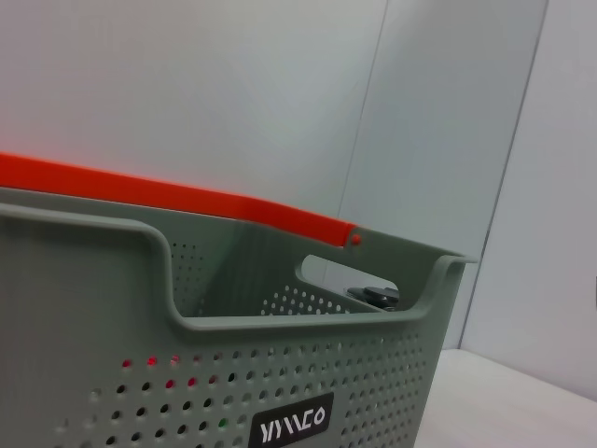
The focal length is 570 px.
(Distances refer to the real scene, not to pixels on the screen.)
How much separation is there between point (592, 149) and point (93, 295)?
855 mm

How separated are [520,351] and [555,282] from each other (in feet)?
0.405

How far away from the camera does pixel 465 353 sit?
94.9 cm

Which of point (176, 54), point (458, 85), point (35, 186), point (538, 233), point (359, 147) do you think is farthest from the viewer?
point (538, 233)

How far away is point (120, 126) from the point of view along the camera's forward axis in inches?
18.45

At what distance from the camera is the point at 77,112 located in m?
0.443

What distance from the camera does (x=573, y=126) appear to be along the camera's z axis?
0.881 metres

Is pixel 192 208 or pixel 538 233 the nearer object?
pixel 192 208

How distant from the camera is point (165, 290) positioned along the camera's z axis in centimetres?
20.7

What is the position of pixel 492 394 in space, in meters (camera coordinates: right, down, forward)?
(0.266, 0.222, 0.762)

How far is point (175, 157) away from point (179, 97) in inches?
2.06

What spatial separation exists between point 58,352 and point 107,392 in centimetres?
2.8

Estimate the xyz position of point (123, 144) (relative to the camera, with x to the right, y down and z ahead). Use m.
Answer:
(-0.141, -0.070, 0.474)

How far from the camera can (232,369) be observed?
24.8 centimetres

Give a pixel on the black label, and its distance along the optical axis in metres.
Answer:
(294, 425), 0.284 metres

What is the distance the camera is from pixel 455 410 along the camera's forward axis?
0.669 metres

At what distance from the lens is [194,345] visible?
0.230m

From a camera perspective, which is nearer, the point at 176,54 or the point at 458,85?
the point at 176,54
